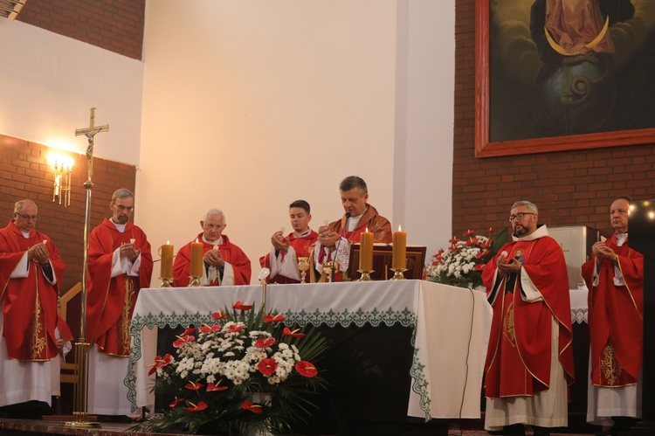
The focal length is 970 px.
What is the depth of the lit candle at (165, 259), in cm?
739.5
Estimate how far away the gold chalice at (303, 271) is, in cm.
743.0
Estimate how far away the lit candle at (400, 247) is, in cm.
626.2
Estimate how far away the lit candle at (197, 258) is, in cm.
732.0
